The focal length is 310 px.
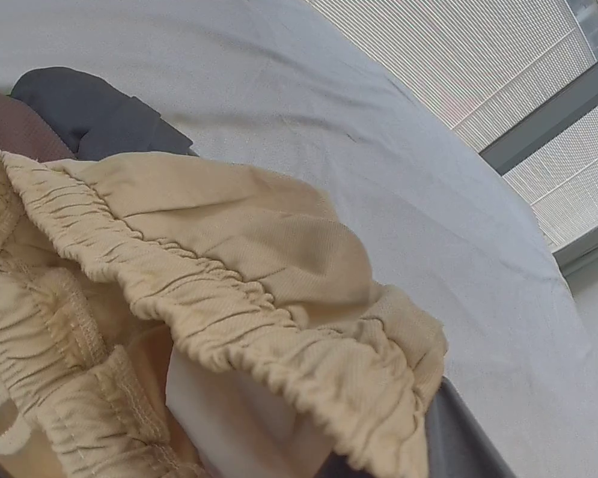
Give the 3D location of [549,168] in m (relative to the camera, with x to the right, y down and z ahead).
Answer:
(1.218, -0.350, 1.176)

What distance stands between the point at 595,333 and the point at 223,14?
2.29 metres

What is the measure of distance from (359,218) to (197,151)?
0.719 feet

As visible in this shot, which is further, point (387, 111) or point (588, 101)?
point (588, 101)

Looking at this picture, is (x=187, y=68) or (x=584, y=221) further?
(x=584, y=221)

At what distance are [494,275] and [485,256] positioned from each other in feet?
0.17

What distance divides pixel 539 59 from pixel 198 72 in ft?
4.32

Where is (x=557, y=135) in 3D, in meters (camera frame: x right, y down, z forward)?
(1.116, -0.465, 1.003)

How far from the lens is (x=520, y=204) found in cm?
118.4

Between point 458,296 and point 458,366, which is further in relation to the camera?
point 458,296

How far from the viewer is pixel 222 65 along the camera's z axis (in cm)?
40.8

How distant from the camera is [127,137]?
226 millimetres

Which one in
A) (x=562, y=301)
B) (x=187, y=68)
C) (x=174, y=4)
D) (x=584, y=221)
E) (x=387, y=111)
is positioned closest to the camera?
(x=187, y=68)

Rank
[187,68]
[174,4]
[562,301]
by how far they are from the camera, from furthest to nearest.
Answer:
[562,301] → [174,4] → [187,68]

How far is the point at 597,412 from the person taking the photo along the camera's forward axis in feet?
1.74

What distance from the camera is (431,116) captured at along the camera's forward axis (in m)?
0.98

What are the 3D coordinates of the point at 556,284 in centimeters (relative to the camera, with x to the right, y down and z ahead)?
(94.1, 19.8, 89.3)

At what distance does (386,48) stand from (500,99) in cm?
56.9

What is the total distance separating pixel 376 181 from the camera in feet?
1.63

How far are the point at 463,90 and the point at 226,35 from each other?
3.446 feet

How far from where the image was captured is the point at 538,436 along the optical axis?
364mm

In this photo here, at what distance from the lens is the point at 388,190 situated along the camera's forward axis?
1.654 feet

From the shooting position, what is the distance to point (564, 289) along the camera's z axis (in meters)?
0.93
